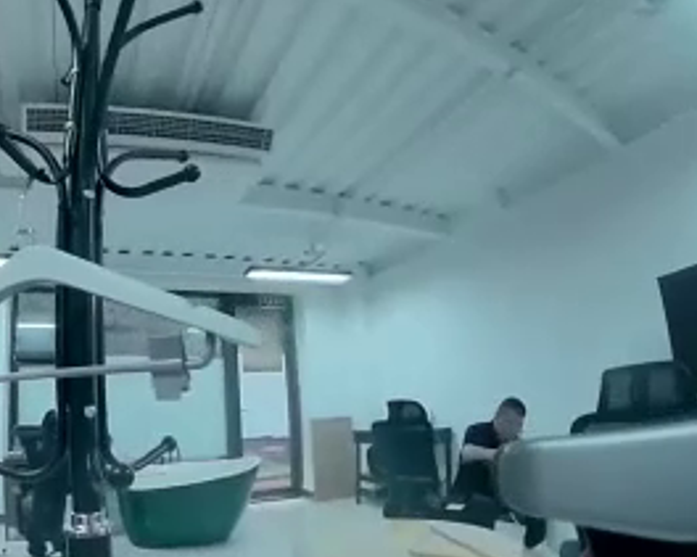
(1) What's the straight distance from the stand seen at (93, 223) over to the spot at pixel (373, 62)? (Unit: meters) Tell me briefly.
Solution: That's roughly 3.13 m.
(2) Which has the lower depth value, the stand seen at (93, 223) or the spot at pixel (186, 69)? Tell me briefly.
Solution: Closer: the stand seen at (93, 223)
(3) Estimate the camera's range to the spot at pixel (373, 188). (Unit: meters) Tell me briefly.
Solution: I'd say 4.97 m.
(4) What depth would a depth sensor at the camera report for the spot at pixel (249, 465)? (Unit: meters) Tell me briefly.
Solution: Roughly 4.31 m.
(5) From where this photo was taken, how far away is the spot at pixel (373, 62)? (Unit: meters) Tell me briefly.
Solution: Roughly 3.16 m.
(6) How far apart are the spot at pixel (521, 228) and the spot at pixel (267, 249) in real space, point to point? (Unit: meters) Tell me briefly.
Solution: Looks like 3.42 m.
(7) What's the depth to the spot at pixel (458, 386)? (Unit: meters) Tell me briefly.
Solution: It's 5.56 m away.
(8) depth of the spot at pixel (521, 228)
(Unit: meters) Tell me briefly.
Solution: Approximately 5.16 m.
